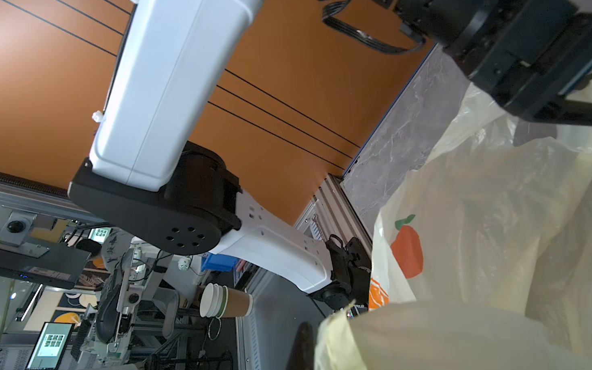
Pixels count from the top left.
[request] Given pixel (336,100) and pixel (307,188), return the one farther from the camera.
[reply] Pixel (307,188) sits farther back.
[request] Depth comparison between pixel (342,132) and pixel (392,137): which is farther?
[reply] Probably pixel (342,132).
[request] How far is pixel (336,100) away from pixel (307,188)?
[reply] That's roughly 24.6 cm.
[request] How far from the camera would you say pixel (310,57) is?
[reply] 56.8 cm or so.
[request] How far into the scene is pixel (318,40), counting from the camera?
[reply] 55.1 cm.
[request] How far is pixel (392,137) from pixel (318,40)?
[reply] Best guess: 24.7 cm.
